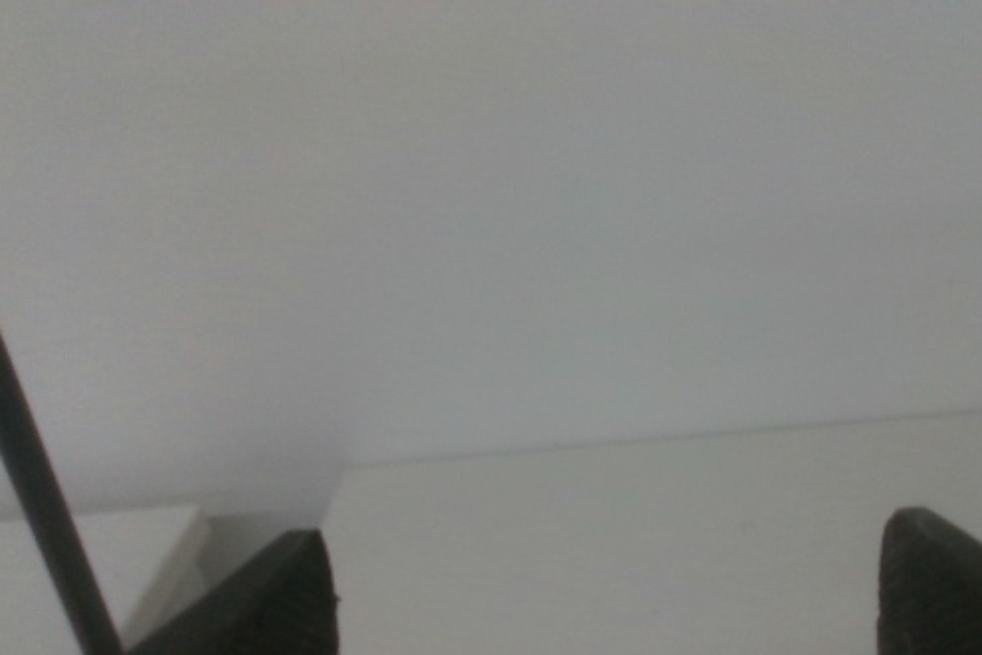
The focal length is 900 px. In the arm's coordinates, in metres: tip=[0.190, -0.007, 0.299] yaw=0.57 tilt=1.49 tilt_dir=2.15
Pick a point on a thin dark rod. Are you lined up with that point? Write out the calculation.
Thin dark rod: pixel (26, 456)
Going straight down, the gripper lands: below the picture
Gap right in the picture ≈ -0.295 m
Gap up in the picture ≈ 0.290 m
Picture right, in the arm's axes = (cos(yaw), sin(yaw)) = (cos(0.57), sin(0.57)) = (0.842, 0.540)
Picture up, in the arm's axes = (-sin(yaw), cos(yaw)) = (-0.540, 0.842)
Move = gap right × picture right + gap up × picture up = -0.295 × (0.842, 0.540) + 0.290 × (-0.540, 0.842) = (-0.405, 0.085) m
Target = tip + move = (0.190, -0.007) + (-0.405, 0.085) = (-0.215, 0.078) m
Length of the move = √((-0.405)² + 0.085²) = 0.414 m
Lined up (within 0.02 m)? 0.414 ≥ 0.02, so no
